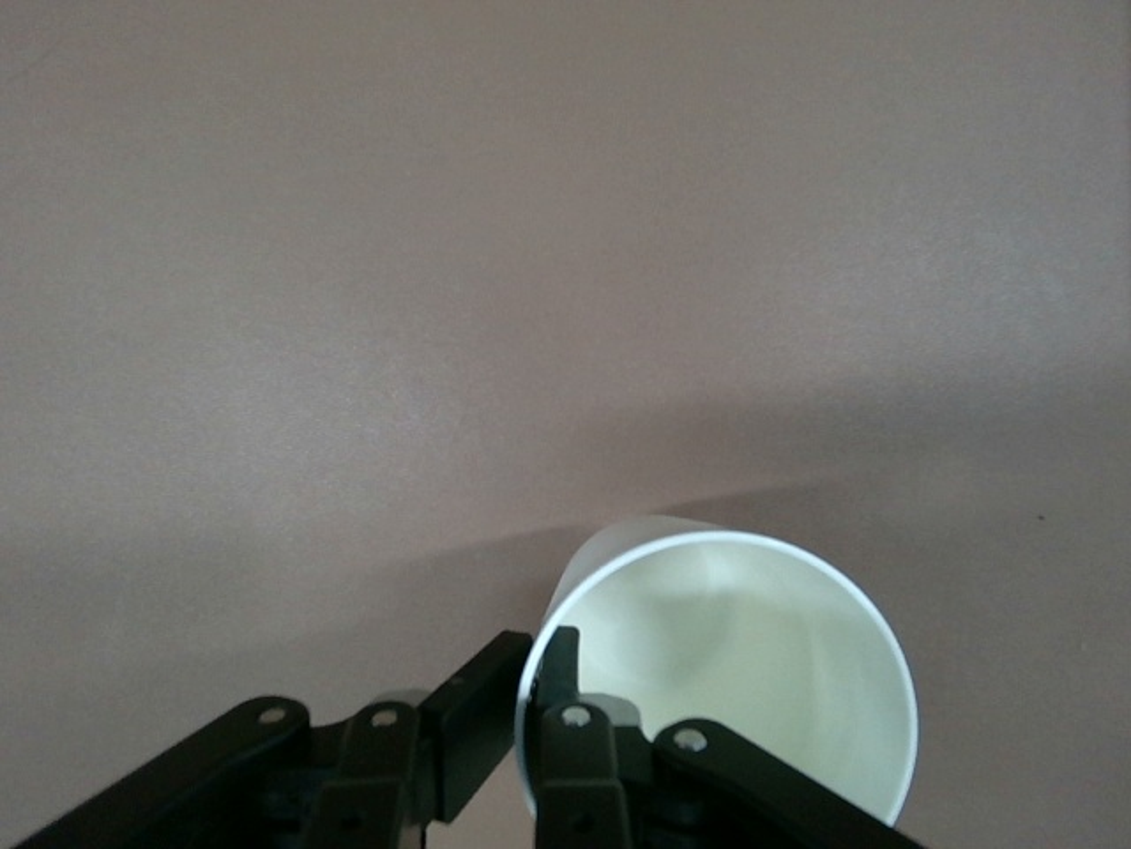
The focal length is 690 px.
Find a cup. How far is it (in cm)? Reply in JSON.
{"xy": [704, 619], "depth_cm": 20.5}
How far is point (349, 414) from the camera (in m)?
0.244
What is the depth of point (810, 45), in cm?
24.3
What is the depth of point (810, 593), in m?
0.156
